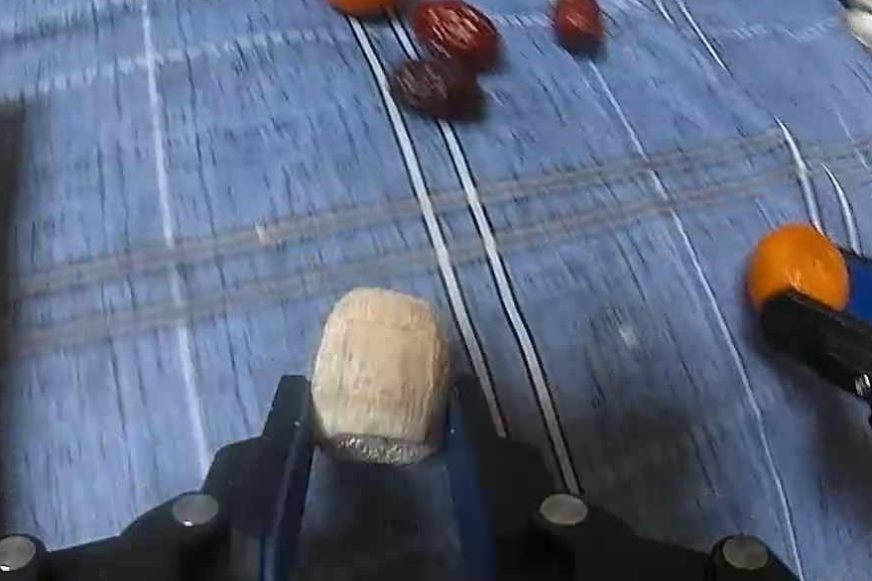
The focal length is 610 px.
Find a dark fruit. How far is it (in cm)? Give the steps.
Pixel: (453, 28)
Edges: (414, 10), (499, 50)
Apparent size = √((499 - 414)² + (50 - 10)²) = 94 px
Actual size ≈ 3.0 cm
Distance = focal length × actual size / apparent size = 610 × 3.0 / 94 = 19.5 cm
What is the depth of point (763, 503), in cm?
13.9
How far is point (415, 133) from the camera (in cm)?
17.9
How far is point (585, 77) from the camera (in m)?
0.204
